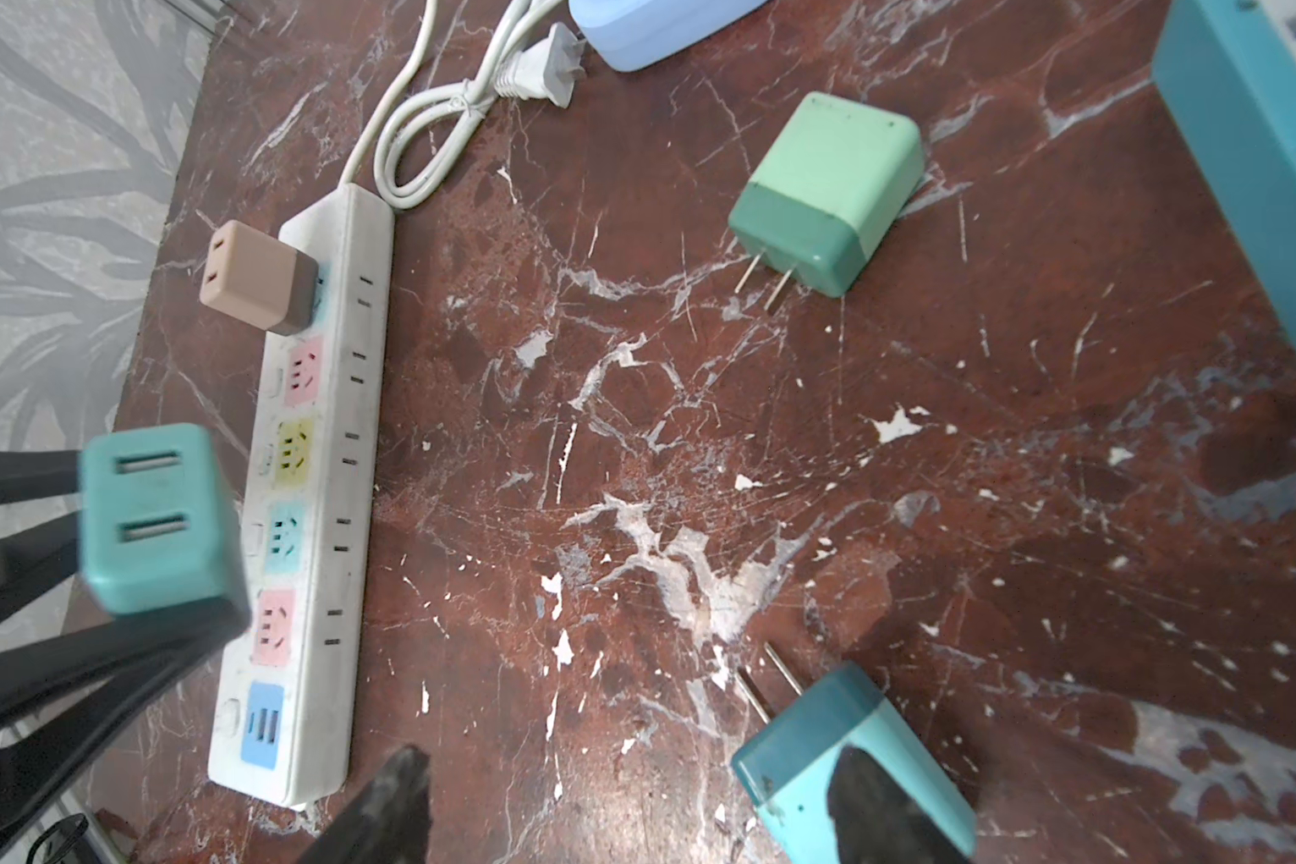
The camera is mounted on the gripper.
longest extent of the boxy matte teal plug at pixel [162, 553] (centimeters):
4.3
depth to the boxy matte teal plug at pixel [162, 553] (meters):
0.130
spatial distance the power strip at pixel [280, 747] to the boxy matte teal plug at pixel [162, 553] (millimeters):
180
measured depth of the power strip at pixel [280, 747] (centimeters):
26.5
